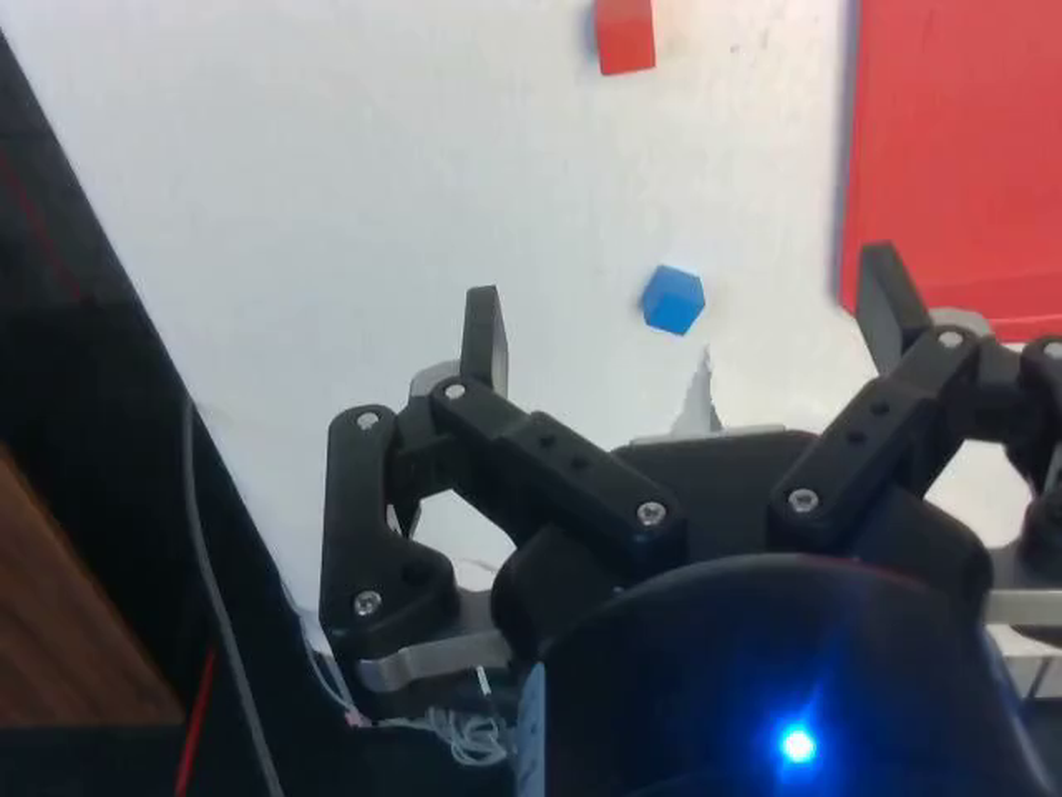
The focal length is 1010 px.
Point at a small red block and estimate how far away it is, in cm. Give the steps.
Pixel: (624, 42)
Endpoints: (596, 38), (652, 34)
Size in the image = sqrt((652 - 596)^2 + (38 - 34)^2) = 56 px
Real size ≈ 2.8 cm
Depth = focal length * real size / size in the image = 1010 * 2.8 / 56 = 50.5 cm
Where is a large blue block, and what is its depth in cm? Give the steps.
Pixel: (672, 299)
Endpoints: (664, 328), (682, 273)
Size in the image = sqrt((682 - 664)^2 + (328 - 273)^2) = 58 px
Real size ≈ 3.7 cm
Depth = focal length * real size / size in the image = 1010 * 3.7 / 58 = 64.4 cm
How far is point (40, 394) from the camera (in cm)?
188.3
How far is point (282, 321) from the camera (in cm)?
69.0
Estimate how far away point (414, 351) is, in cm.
70.7
